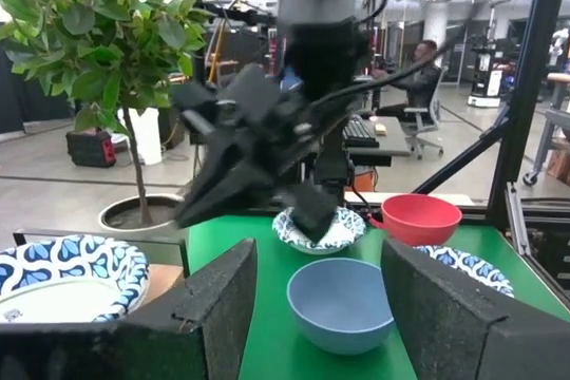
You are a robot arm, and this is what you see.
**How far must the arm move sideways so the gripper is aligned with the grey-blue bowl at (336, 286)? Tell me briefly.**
Roughly 0.061 m right for the grey-blue bowl at (336, 286).

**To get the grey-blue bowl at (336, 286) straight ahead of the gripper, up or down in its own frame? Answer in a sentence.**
In the gripper's frame, pointing straight at the grey-blue bowl at (336, 286) requires the gripper to move down.

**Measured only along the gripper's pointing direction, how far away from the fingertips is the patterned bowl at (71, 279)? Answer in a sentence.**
I'd say 0.173 m.

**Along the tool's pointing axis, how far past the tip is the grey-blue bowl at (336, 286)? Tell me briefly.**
Around 0.348 m forward.

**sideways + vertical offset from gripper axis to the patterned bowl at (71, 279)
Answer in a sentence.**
The sideways and vertical offset from the gripper's axis to the patterned bowl at (71, 279) is 0.214 m left and 0.128 m down.

